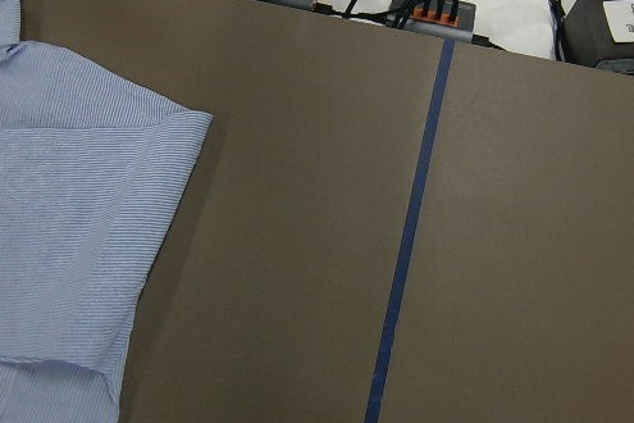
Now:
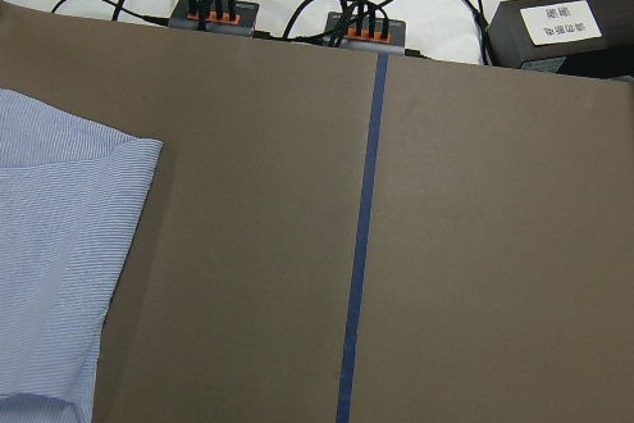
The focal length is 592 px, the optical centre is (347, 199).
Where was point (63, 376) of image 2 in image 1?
[96, 346]
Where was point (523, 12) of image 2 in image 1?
[605, 5]
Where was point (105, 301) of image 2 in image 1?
[143, 275]
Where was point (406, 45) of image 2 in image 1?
[474, 30]
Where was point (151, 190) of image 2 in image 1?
[197, 164]
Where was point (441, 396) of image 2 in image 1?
[476, 410]
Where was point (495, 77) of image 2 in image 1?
[568, 75]
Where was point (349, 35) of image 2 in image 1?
[414, 15]
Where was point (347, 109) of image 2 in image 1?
[406, 97]
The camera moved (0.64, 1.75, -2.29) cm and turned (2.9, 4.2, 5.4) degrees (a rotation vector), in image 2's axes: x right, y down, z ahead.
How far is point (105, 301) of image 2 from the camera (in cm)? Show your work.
Same point in image 1: (143, 275)
Lens distortion: small
Without the rotation = (143, 275) rotated by (-2.9, -4.2, -5.4) degrees = (101, 330)
Shift in y = 330 - 301 = 29 px
Pixels from centre = 330 - 199 = 131 px
Depth = (focal length * move down - pixels from centre * move ahead) / shift = (592 * 1.75 - 131 * (-2.29)) / 29 = (1036 - (-299.99)) / 29 = 1335.99 / 29 = 46.1 cm
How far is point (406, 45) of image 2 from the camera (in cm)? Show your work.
Same point in image 1: (474, 30)
Lens distortion: small
Without the rotation = (474, 30) rotated by (-2.9, -4.2, -5.4) degrees = (413, 55)
Shift in y = 55 - 45 = 10 px
Pixels from centre = 55 - 199 = -144 px
Depth = (focal length * move down - pixels from centre * move ahead) / shift = (592 * 1.75 - (-144) * (-2.29)) / 10 = (1036 - 329.76) / 10 = 706.24 / 10 = 70.6 cm
